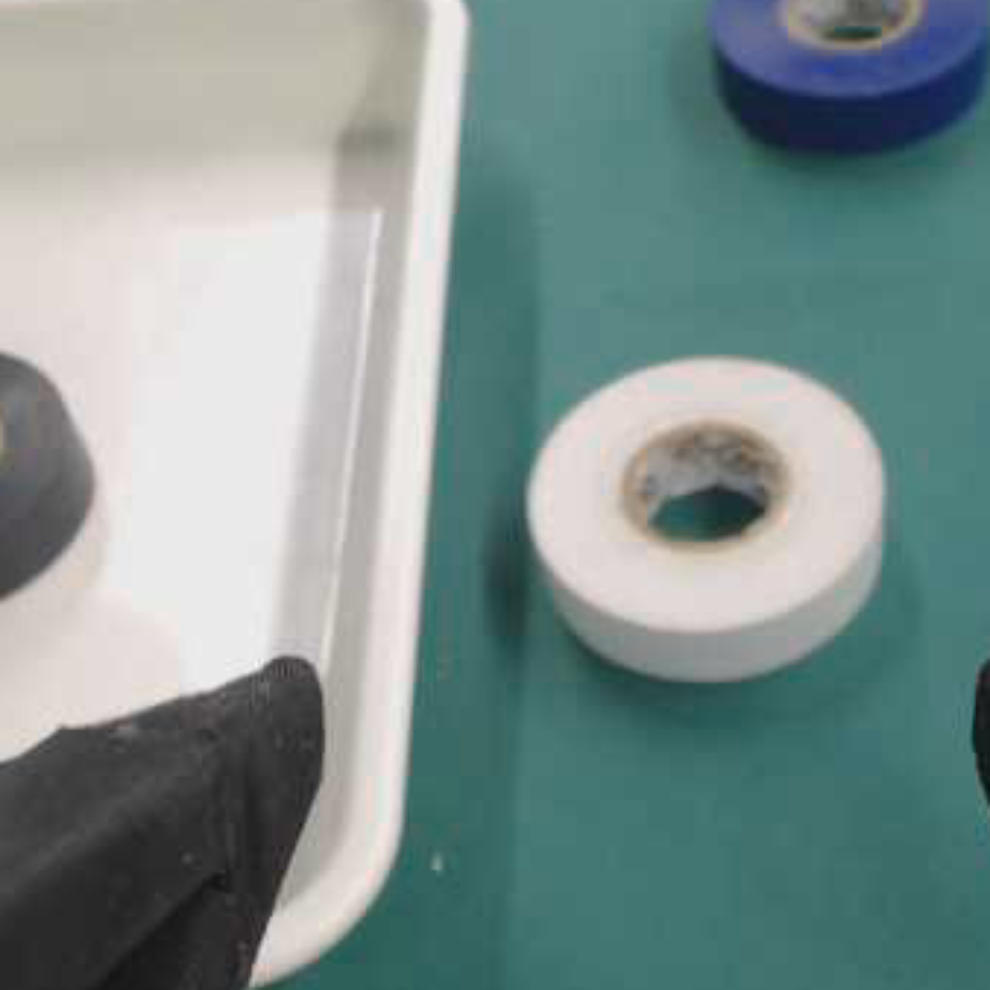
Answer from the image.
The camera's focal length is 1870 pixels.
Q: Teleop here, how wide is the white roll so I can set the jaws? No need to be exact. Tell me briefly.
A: That'd be about 74 millimetres.
